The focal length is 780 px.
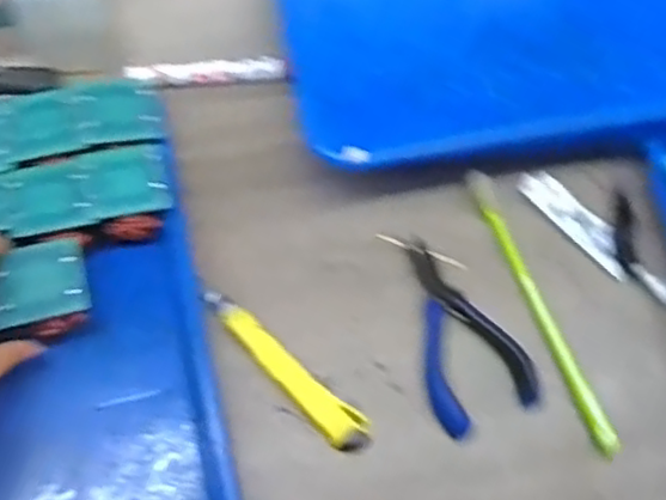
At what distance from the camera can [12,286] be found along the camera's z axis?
0.432 meters

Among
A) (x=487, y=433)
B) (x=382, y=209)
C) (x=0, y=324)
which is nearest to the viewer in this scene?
(x=0, y=324)

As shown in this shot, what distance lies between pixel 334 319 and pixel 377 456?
0.297 feet

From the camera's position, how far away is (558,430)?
1.545 ft

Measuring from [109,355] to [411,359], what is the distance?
186 mm

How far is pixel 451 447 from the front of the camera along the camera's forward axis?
1.521ft

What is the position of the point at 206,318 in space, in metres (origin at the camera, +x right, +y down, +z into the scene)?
(-0.078, 0.042, 0.476)

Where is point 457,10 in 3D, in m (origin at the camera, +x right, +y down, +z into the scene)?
(0.088, -0.171, 0.559)

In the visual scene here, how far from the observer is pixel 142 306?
47.5cm

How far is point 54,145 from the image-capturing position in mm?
474

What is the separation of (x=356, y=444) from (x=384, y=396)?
0.117 feet

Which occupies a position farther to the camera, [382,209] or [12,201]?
[382,209]

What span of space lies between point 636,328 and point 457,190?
0.466 ft

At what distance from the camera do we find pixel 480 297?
49.8 centimetres

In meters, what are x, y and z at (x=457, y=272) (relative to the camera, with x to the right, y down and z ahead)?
(0.080, 0.014, 0.505)

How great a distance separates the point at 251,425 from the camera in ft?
1.497

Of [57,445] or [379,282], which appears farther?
[379,282]

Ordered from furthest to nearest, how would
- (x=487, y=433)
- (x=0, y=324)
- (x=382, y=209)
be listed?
1. (x=382, y=209)
2. (x=487, y=433)
3. (x=0, y=324)

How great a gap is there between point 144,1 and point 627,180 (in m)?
0.379

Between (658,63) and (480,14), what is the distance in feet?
0.407

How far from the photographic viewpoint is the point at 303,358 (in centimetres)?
48.8

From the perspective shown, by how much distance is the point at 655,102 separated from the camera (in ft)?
1.704
